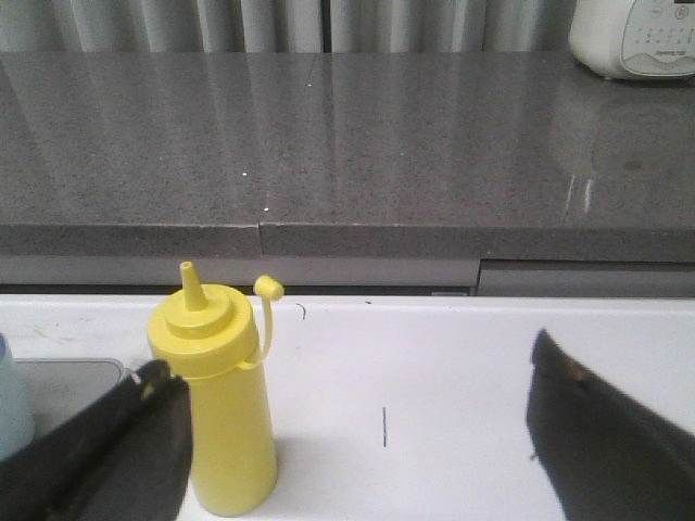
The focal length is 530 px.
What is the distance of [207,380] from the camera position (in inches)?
11.71

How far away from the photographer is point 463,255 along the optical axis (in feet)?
1.75

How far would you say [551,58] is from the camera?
0.97 metres

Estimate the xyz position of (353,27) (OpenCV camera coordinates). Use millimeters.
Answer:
(18, -425, 1036)

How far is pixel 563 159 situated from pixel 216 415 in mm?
501

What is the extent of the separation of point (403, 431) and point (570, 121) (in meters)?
0.50

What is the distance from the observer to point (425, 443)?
425 mm

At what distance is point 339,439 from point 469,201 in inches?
10.67

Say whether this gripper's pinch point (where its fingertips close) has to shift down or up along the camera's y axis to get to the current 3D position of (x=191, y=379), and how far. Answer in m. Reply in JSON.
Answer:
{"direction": "down", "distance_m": 0.040}

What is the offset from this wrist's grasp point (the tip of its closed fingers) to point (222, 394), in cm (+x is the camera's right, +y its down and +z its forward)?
(-7.3, 5.2, 18.9)

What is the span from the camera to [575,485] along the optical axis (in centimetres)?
9.5

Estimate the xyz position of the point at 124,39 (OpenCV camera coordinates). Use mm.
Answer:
(-441, -418, 1083)

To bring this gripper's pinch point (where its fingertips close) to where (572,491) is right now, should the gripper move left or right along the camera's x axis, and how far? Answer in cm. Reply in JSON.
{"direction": "right", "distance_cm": 3.8}

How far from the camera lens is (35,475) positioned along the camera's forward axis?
7.1 centimetres

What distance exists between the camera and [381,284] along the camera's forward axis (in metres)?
0.57

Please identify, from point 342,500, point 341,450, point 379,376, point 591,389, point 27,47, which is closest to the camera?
point 591,389

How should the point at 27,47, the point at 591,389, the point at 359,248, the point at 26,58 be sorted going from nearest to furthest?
the point at 591,389
the point at 359,248
the point at 26,58
the point at 27,47

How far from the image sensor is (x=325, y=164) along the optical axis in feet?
2.06

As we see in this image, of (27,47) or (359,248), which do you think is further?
(27,47)

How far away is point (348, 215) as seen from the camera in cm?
53.4

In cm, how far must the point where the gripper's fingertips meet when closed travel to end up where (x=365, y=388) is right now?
36.7

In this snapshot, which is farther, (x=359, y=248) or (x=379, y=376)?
(x=359, y=248)

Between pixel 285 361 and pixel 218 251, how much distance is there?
0.435ft

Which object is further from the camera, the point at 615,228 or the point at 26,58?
the point at 26,58

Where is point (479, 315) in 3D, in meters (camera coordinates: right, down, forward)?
(0.138, 0.069, 0.545)

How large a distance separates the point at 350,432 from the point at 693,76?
0.78 m

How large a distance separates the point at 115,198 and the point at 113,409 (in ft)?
1.73
